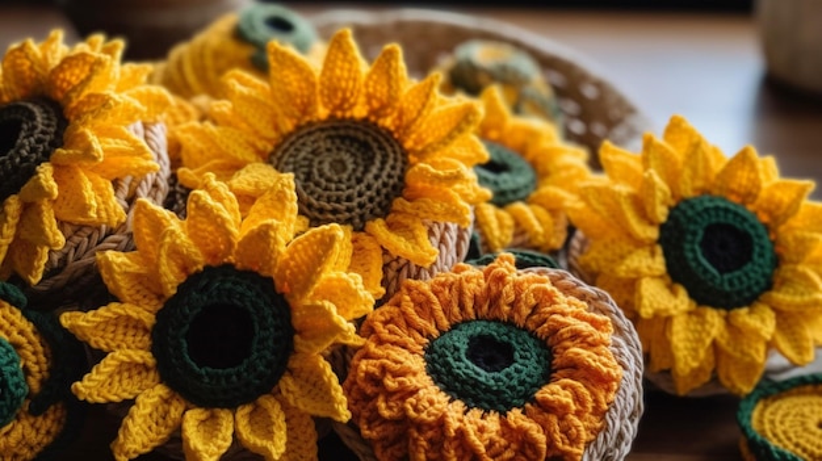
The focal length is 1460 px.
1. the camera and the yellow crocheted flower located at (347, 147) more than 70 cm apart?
no
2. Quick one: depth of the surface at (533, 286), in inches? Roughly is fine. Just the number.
21
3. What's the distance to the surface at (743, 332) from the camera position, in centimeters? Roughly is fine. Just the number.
56
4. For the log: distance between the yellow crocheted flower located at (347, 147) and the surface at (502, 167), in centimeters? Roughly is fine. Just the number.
10
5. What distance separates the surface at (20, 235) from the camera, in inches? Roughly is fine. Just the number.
21
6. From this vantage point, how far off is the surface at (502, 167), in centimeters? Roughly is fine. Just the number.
63
